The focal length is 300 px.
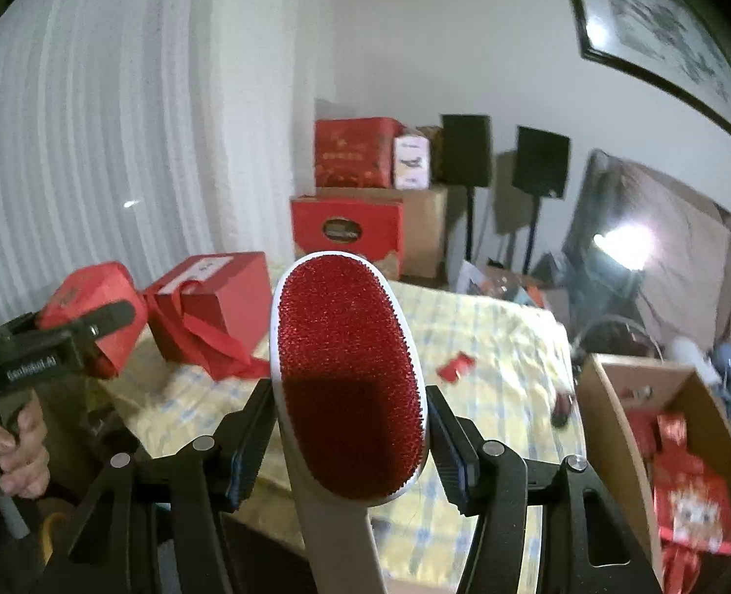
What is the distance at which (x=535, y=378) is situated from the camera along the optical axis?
0.28 meters

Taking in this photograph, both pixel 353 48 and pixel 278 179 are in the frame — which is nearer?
pixel 278 179

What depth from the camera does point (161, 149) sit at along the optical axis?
44.7 cm

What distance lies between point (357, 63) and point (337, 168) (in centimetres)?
60.6

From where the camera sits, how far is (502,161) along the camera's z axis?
979mm

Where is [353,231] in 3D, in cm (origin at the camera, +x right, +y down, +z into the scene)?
(-3.2, -17.8, 80.5)

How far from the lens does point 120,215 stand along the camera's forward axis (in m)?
0.44

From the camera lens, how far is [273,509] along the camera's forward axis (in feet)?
0.55

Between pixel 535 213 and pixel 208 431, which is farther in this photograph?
pixel 535 213

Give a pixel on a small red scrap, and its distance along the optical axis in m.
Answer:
(454, 365), 0.308 m

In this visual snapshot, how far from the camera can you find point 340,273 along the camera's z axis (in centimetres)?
12.8

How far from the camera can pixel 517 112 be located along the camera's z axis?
0.86m

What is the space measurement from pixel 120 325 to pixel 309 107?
2.705ft

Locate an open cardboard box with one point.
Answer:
[616, 423]

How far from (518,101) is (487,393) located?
1.09m

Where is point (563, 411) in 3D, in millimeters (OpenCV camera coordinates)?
(200, 112, 239)

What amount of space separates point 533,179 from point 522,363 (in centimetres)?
78.4

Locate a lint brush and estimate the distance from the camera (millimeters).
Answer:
(347, 375), 100 millimeters

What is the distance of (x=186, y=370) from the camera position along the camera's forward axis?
0.959 feet

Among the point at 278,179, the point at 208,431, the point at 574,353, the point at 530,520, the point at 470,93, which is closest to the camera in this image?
the point at 530,520
